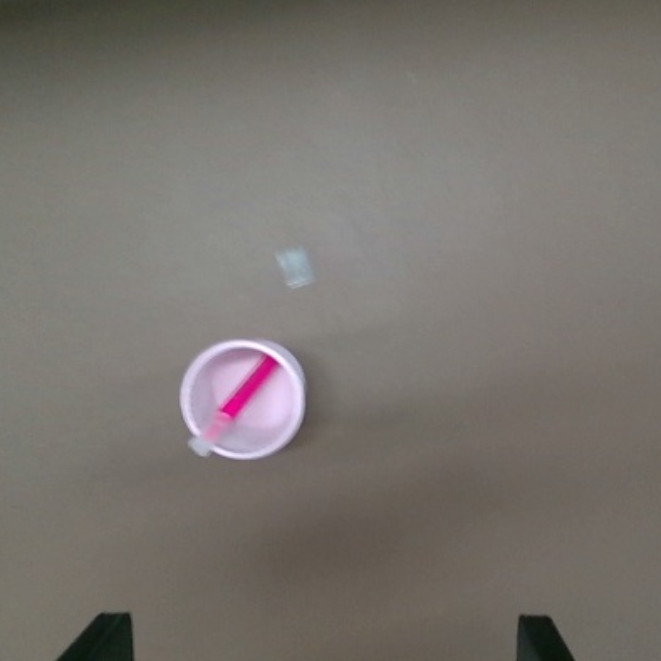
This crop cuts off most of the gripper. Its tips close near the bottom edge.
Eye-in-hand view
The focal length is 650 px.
- Side offset from my fingertips to the pink marker at x=242, y=393?
(1) left 9.7 centimeters
(2) right 9.7 centimeters
- 1
- how far do I still have to push forward to be even with the pink marker at x=242, y=393
(1) 61.1 centimeters
(2) 38.6 centimeters
- 2
